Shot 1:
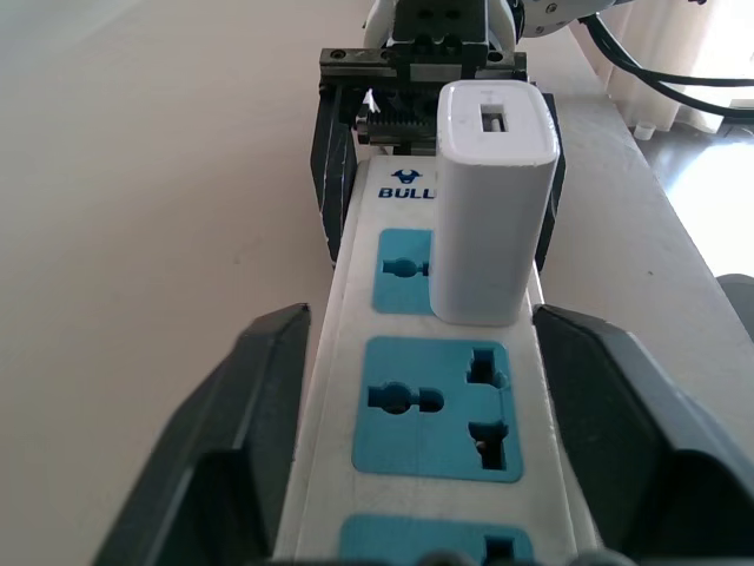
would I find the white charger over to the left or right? right
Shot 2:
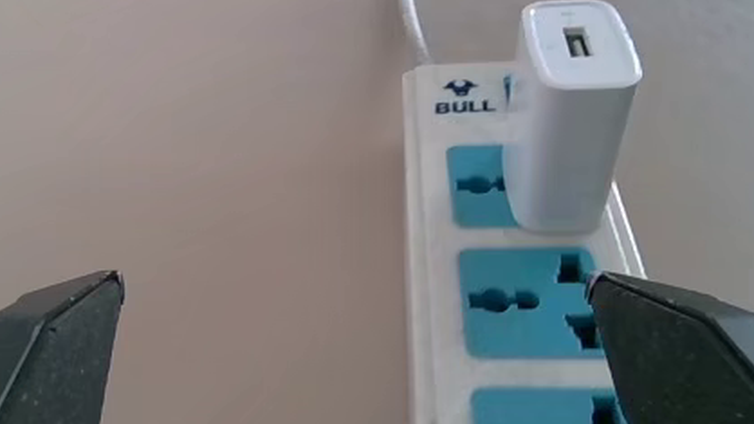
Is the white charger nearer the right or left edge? right
